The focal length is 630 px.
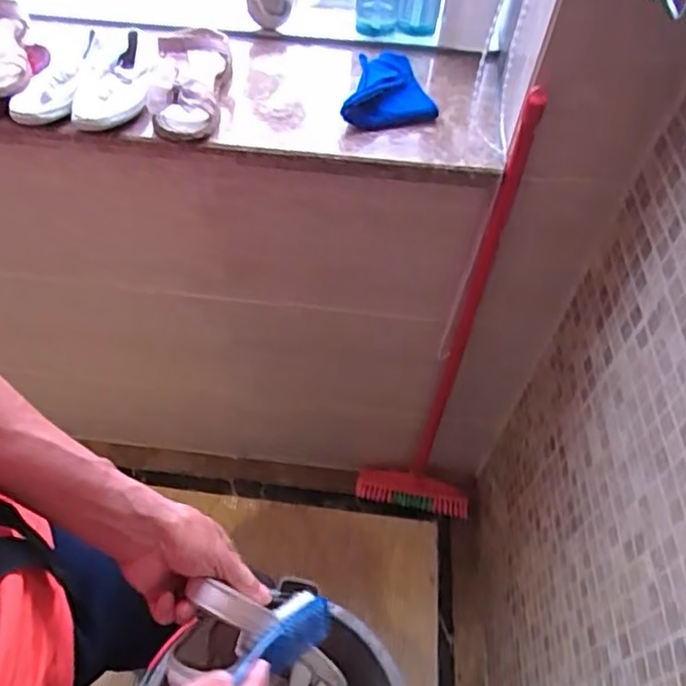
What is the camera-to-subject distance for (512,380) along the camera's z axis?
111.0 cm

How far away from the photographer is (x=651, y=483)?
655mm

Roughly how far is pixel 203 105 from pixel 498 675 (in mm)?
1019

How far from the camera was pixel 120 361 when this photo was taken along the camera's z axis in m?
1.208

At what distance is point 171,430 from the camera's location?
136.4 cm

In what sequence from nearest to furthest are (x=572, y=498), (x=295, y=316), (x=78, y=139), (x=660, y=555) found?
(x=660, y=555), (x=78, y=139), (x=572, y=498), (x=295, y=316)

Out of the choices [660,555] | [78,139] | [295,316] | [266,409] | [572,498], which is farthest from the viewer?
[266,409]

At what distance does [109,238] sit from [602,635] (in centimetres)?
81.2

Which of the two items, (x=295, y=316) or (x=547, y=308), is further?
(x=295, y=316)

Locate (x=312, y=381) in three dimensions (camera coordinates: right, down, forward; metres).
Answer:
(-0.060, 0.071, 1.199)

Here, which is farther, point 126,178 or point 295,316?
point 295,316

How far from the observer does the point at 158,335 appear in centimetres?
114.9

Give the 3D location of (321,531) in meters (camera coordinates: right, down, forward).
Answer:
(-0.048, 0.401, 1.363)

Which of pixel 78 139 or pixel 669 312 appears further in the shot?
pixel 78 139

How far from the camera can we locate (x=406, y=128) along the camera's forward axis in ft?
2.578

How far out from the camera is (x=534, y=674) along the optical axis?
957 millimetres

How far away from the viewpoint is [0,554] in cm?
42.9

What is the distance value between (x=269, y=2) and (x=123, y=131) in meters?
0.270

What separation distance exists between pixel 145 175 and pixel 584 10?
21.03 inches

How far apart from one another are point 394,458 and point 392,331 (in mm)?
397

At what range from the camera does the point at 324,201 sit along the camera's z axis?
816 mm

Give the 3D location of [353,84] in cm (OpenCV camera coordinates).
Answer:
(1.3, -36.1, 86.5)

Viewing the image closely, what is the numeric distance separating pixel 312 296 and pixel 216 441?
552 millimetres
